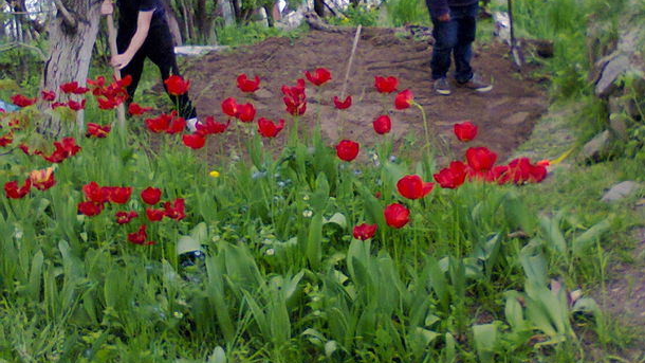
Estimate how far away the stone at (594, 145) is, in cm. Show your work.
Edge pixels: (579, 160), (611, 135)
Real size ≈ 22.7 cm
Size in pixels = √((611 - 579)² + (160 - 135)²) = 41 px
Focal length ≈ 780 px
Distance = focal length · real size / size in pixels = 780 · 22.7 / 41 = 431.9 cm
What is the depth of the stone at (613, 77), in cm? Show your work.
Edge pixels: (625, 53), (597, 96)
Real size ≈ 31.5 cm
Size in pixels = √((625 - 597)² + (96 - 53)²) = 51 px
Distance = focal length · real size / size in pixels = 780 · 31.5 / 51 = 481.8 cm
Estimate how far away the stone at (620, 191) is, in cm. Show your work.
Edge pixels: (602, 200), (638, 183)
Real size ≈ 18.8 cm
Size in pixels = √((638 - 602)² + (200 - 183)²) = 40 px
Distance = focal length · real size / size in pixels = 780 · 18.8 / 40 = 366.6 cm
